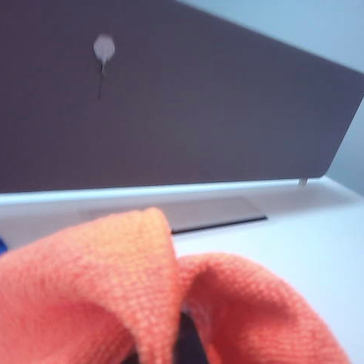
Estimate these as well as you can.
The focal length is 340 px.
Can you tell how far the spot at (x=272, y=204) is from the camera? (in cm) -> around 82.6 cm
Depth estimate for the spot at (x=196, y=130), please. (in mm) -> around 676 mm
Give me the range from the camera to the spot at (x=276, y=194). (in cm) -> around 89.3 cm
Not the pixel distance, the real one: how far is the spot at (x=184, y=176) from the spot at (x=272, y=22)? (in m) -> around 1.028 m
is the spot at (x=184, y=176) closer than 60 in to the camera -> yes
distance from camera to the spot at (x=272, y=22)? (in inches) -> around 56.0 in
